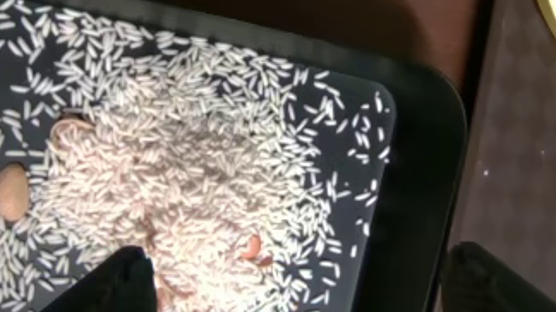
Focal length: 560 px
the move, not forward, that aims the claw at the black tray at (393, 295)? 0.043 m right, 0.114 m down.
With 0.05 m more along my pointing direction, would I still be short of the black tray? Yes.
